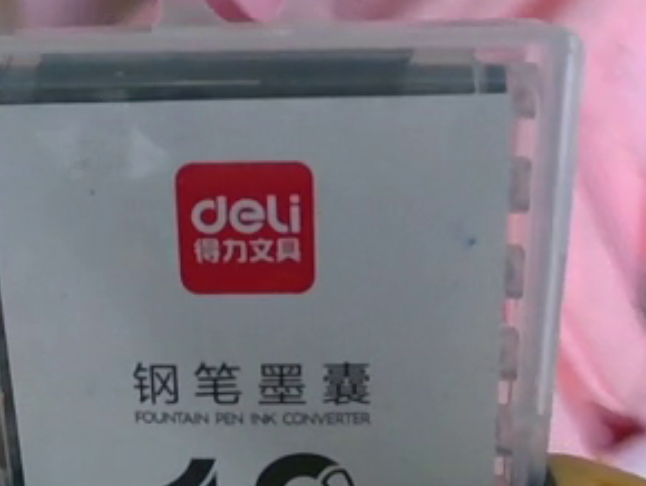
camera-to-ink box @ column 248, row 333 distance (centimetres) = 8
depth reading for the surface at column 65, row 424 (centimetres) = 8
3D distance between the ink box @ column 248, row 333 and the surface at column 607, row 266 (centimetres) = 18
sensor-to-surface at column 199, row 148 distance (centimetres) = 7
